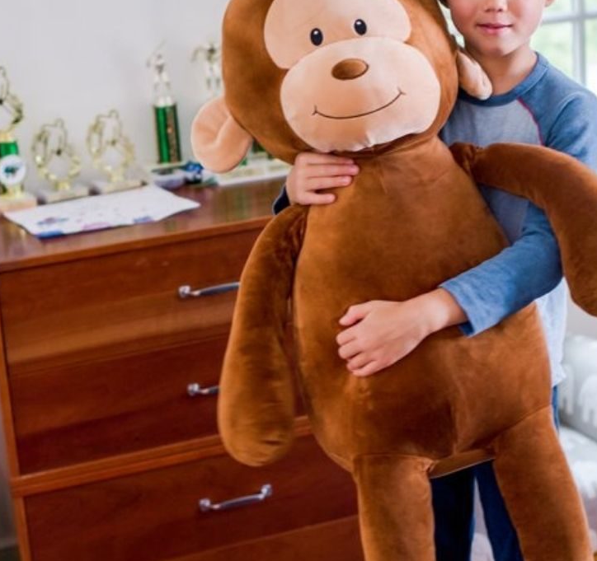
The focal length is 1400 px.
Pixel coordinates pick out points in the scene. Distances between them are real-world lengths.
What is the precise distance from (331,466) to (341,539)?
144 millimetres

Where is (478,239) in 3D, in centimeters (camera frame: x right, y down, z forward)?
(20, -5, 155)

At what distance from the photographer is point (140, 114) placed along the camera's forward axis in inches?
107

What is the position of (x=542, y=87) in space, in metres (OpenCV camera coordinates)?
(0.28, -0.22, 1.60)

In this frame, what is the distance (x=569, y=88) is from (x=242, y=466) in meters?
1.07

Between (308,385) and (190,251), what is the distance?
78 centimetres

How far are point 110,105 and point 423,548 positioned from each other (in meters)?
1.42

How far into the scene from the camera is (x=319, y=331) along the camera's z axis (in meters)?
1.55

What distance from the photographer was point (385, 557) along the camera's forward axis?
60.4 inches

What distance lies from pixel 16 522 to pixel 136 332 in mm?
372

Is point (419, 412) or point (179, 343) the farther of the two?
point (179, 343)

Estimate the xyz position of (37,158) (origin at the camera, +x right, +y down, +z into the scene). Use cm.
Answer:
(-49, -23, 261)

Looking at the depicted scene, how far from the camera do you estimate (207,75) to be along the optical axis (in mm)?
2742

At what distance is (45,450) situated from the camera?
7.54 feet

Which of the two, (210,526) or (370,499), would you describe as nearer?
(370,499)

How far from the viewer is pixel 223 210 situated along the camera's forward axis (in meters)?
2.43

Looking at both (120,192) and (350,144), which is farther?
(120,192)

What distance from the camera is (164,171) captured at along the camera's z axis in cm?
268

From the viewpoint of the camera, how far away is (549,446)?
1.56 metres

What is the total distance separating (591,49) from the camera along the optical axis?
124 inches

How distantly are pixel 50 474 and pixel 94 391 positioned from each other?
16 centimetres
